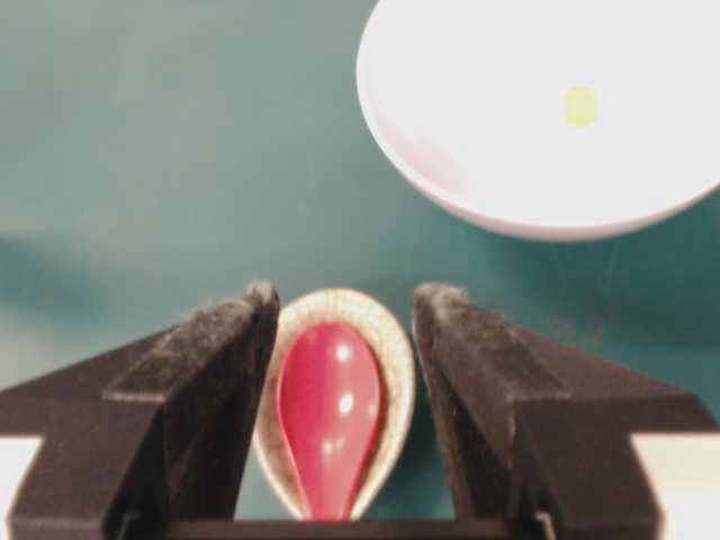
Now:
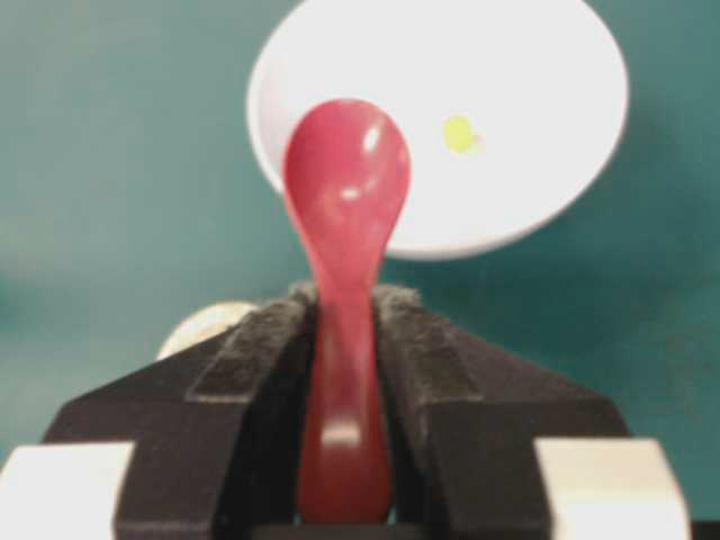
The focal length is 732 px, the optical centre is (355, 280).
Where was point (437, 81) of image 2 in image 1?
[554, 52]
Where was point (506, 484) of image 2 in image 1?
on the gripper
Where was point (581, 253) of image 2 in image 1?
out of view
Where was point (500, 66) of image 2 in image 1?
[628, 34]
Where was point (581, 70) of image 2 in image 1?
out of view
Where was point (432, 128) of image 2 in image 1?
[549, 103]
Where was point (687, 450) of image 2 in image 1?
out of view
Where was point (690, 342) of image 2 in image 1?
out of view
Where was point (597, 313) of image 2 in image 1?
out of view
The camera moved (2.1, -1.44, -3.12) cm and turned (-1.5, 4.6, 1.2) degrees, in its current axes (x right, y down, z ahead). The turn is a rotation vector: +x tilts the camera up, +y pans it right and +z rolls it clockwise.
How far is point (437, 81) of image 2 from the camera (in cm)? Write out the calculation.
In image 1: (554, 52)
Lens distortion: small
Corrected for the turn = (554, 52) rotated by (1.5, -4.6, -1.2) degrees = (489, 32)
Disparity in x = 489 - 437 = 52 px
Pixels from centre = 489 - 355 = 134 px
Depth = (focal length · move right - pixels from centre · move ahead) / disparity = (732 · 2.1 - 134 · (-3.12)) / 52 = (1537.2 - (-418.08)) / 52 = 1955.28 / 52 = 37.6 cm
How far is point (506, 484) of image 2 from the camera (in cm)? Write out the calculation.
In image 1: it moves with the camera, so can't triangulate
Depth by eye ≈ 7.6 cm
